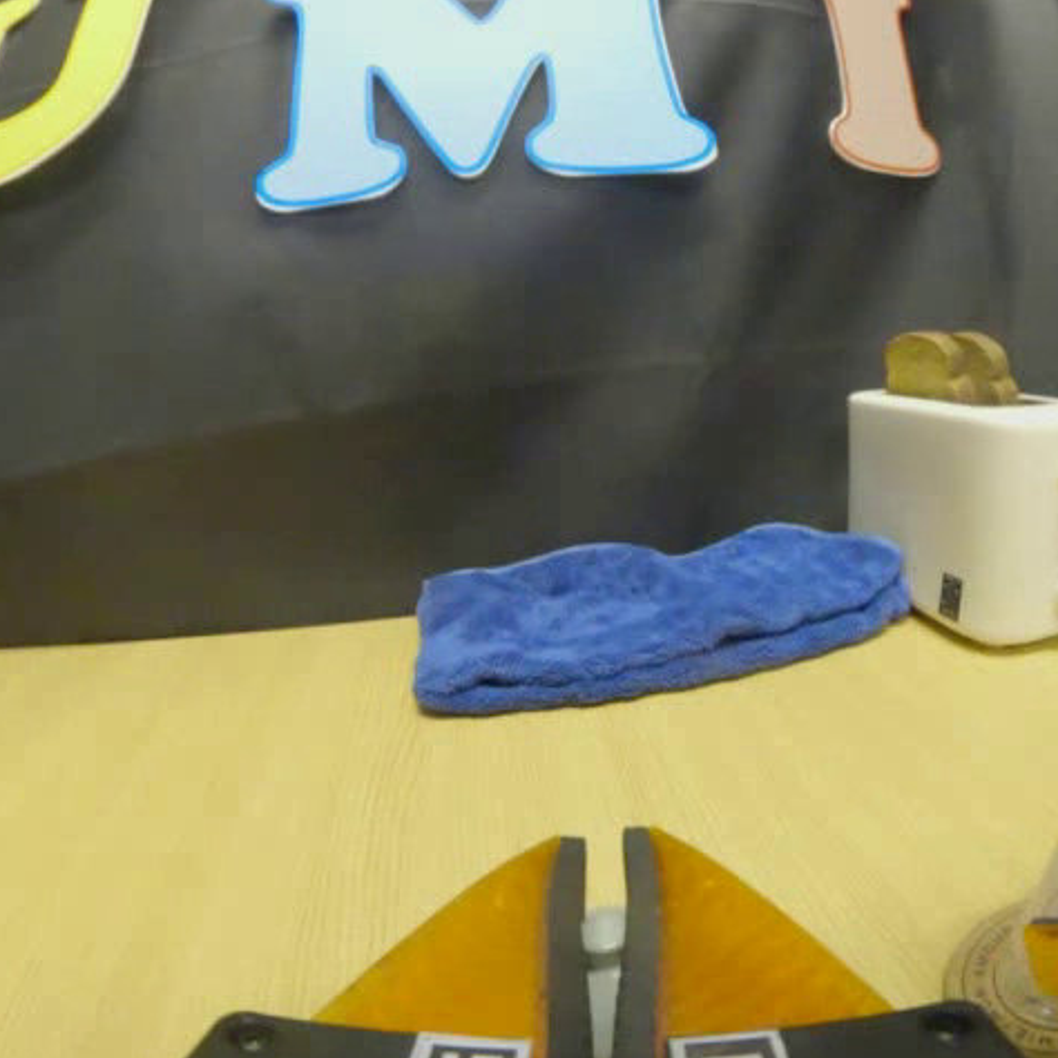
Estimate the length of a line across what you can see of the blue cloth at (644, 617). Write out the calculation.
Physical size ~ 37.3 cm
Edge pixels: (420, 643), (904, 588)
Apparent size = sqrt((904 - 420)**2 + (643 - 588)**2) = 487 px
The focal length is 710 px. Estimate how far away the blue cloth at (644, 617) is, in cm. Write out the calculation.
Distance from the camera = focal length * physical size / apparent size = 710 * 37.3 / 487 = 54.4 cm
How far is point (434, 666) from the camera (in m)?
0.464
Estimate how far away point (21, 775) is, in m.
0.344
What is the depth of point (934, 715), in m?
0.388
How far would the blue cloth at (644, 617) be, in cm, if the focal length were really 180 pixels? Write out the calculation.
Distance from the camera = focal length * physical size / apparent size = 180 * 37.3 / 487 = 13.8 cm
